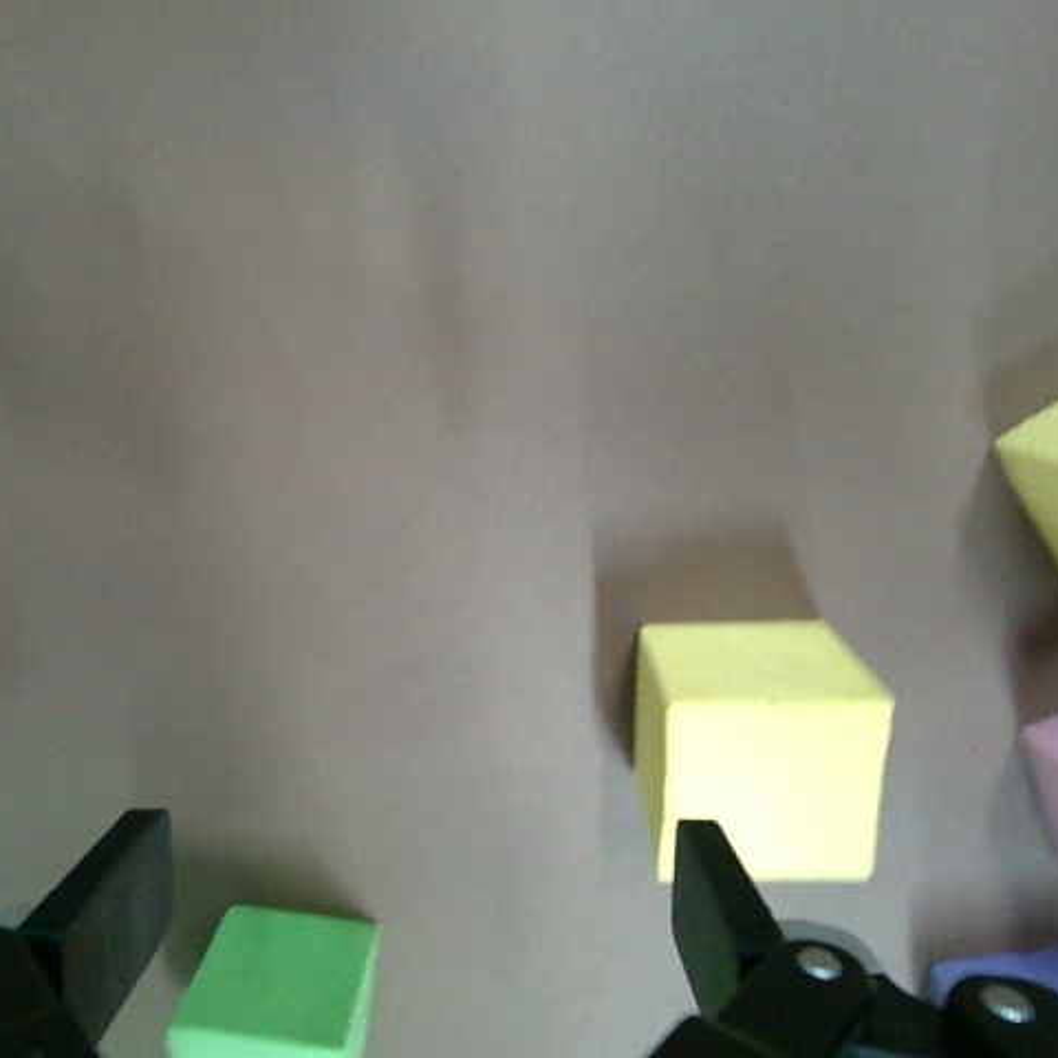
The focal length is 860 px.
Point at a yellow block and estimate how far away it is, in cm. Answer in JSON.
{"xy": [763, 726], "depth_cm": 24.2}
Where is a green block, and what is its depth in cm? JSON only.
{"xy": [283, 981], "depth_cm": 29.7}
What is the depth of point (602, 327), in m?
0.269
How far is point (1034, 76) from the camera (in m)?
0.247
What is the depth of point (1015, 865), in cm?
31.9
